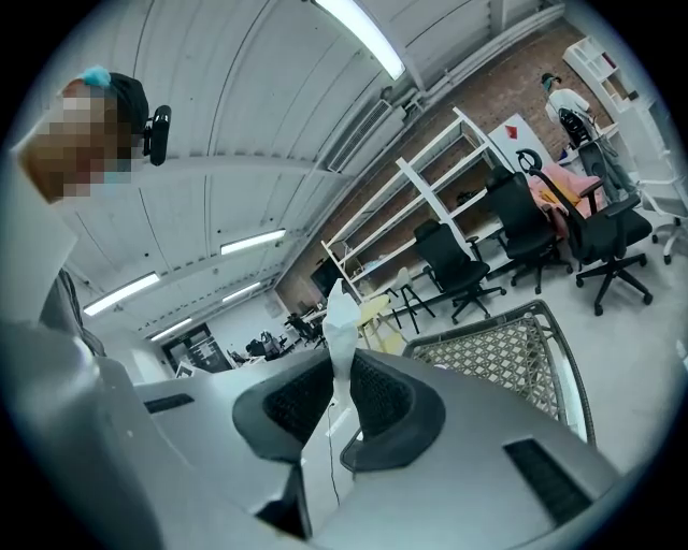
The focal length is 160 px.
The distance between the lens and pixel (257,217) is 271 centimeters.
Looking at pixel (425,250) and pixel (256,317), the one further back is pixel (256,317).
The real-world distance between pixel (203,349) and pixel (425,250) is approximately 722 centimeters.
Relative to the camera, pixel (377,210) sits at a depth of 300 centimeters.
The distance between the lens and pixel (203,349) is 437 centimeters.
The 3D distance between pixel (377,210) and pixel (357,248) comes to 90 centimeters.
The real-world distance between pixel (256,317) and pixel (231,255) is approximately 348 centimeters.
